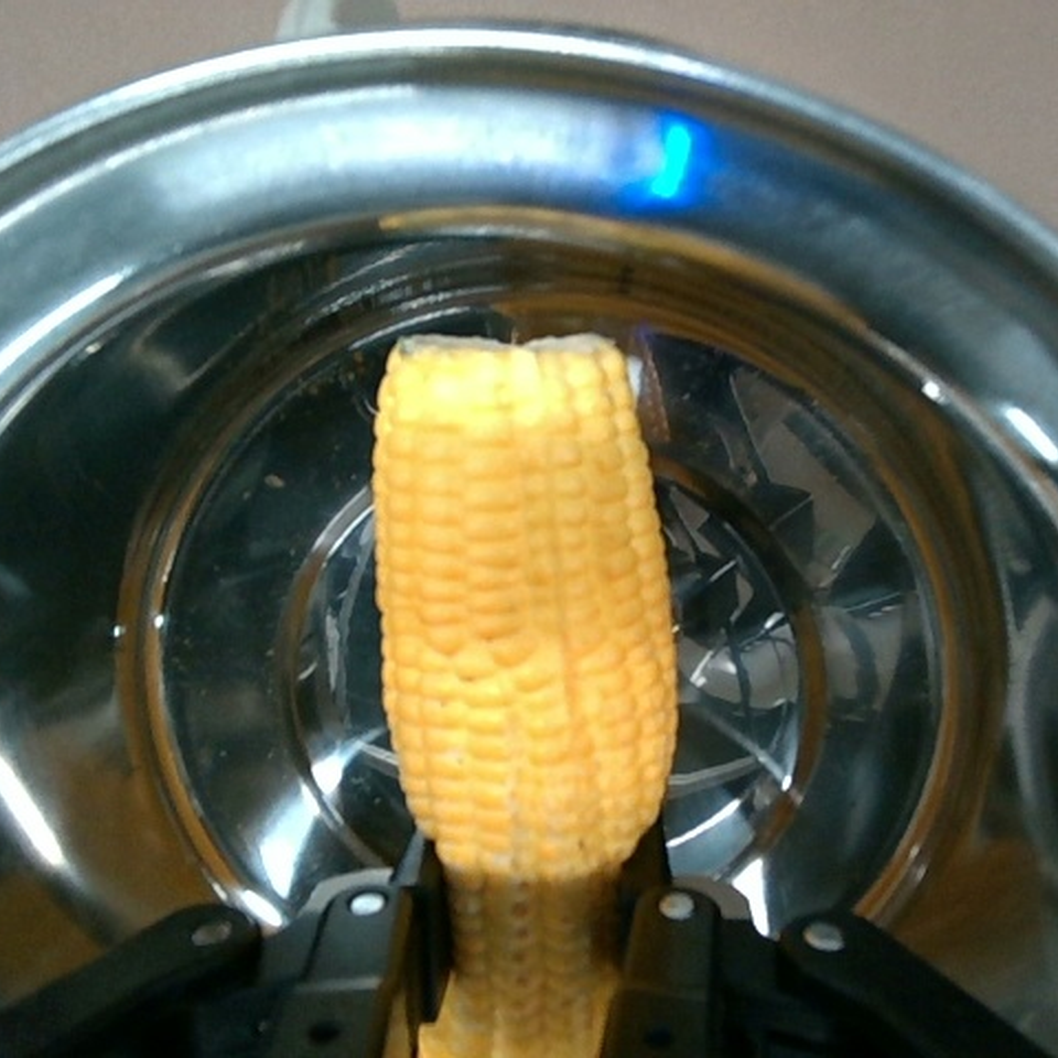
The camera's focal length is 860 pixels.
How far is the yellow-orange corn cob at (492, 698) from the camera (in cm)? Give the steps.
Real span ≈ 4.5 cm
Edges: (387, 705), (673, 688)
Span in pixels = √((673 − 387)² + (705 − 688)²) = 287 px
Distance = focal length × real span ÷ span in pixels = 860 × 4.5 ÷ 287 = 13.5 cm
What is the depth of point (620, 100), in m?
0.108
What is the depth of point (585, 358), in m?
0.125
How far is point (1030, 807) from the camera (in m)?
0.172
